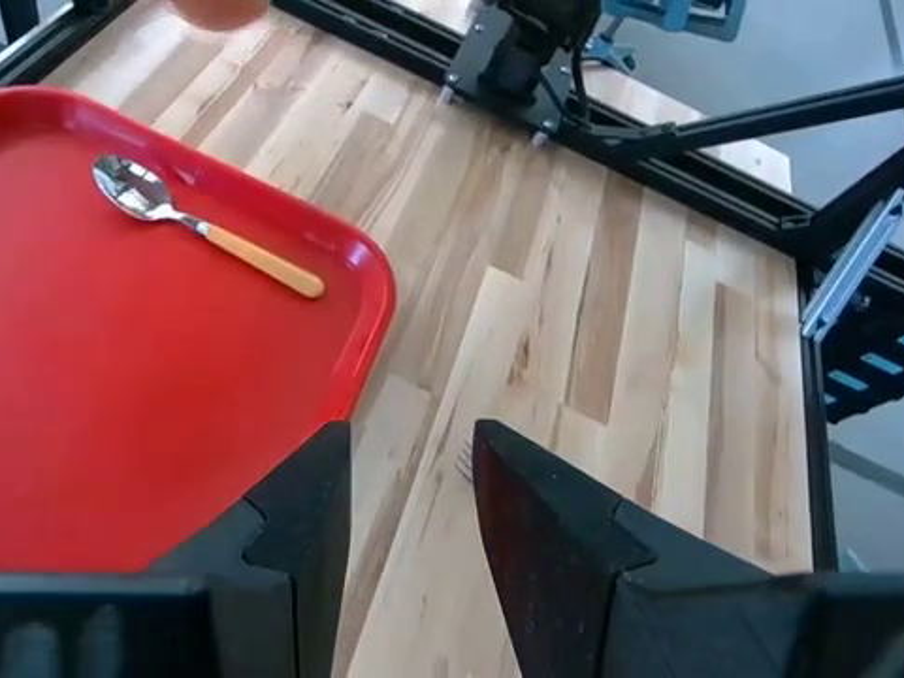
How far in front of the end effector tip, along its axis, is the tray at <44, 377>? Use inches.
10.1 inches
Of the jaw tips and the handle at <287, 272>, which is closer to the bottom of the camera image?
the jaw tips
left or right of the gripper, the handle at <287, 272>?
left
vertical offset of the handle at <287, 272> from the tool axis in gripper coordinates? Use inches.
2.0 inches down
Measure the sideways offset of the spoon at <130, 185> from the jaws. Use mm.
187 millimeters left
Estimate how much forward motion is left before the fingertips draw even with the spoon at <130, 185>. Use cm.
37.3 centimeters
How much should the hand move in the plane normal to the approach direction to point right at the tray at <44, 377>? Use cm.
21.4 centimeters left, 9.6 centimeters down
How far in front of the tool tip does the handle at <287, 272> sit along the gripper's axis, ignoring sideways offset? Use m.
0.357 meters
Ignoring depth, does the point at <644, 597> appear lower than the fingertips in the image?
yes
